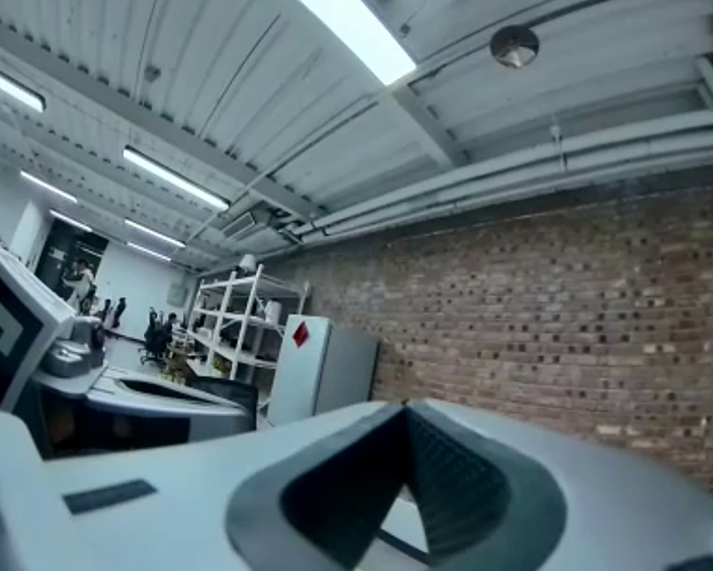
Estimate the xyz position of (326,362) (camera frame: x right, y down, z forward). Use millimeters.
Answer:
(-197, 490, 1809)

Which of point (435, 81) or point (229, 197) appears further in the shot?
point (229, 197)

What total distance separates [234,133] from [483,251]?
2.223m

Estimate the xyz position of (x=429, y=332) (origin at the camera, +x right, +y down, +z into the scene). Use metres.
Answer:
(0.500, 0.333, 1.908)

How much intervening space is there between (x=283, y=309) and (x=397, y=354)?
1.834m

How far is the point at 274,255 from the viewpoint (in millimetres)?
4357

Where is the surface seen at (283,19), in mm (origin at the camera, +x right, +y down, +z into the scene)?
(-455, -1382, 1139)

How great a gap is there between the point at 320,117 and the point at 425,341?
175.4 cm

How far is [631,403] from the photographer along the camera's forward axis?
0.901 m

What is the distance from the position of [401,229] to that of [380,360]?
1.130m

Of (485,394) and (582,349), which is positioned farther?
(485,394)

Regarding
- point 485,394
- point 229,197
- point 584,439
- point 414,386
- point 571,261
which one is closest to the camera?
point 584,439

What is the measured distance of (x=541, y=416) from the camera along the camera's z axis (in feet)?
4.002

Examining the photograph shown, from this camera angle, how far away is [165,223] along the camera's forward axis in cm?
441.0

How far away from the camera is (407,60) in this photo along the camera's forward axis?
95.1 centimetres

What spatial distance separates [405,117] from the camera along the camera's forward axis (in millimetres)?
1432

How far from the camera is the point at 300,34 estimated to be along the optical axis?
1.216 metres

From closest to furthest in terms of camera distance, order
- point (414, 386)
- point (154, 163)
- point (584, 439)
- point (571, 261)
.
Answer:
1. point (584, 439)
2. point (571, 261)
3. point (414, 386)
4. point (154, 163)

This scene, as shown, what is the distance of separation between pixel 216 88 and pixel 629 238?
283.7 centimetres

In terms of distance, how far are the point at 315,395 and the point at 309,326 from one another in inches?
17.90

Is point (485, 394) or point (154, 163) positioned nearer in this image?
point (485, 394)

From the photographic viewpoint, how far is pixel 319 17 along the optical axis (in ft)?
2.791

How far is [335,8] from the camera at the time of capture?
0.798 metres
